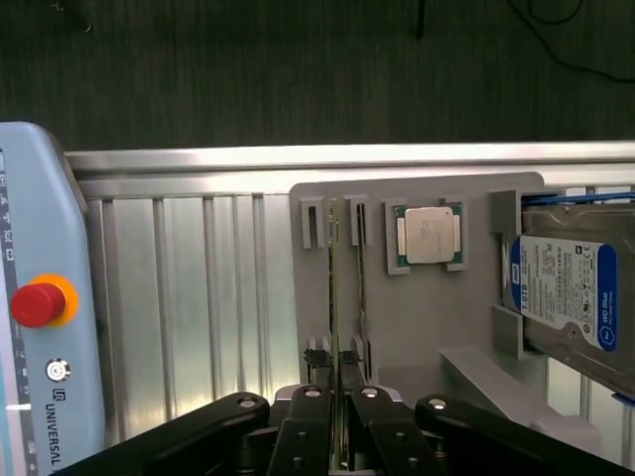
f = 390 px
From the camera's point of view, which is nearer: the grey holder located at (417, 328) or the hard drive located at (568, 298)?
the hard drive
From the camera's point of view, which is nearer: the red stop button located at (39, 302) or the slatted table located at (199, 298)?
the red stop button
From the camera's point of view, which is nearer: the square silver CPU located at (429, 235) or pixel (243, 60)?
the square silver CPU located at (429, 235)
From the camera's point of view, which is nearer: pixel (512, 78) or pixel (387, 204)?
pixel (387, 204)
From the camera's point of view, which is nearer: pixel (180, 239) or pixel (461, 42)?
pixel (180, 239)
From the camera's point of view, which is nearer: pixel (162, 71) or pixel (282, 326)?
pixel (282, 326)
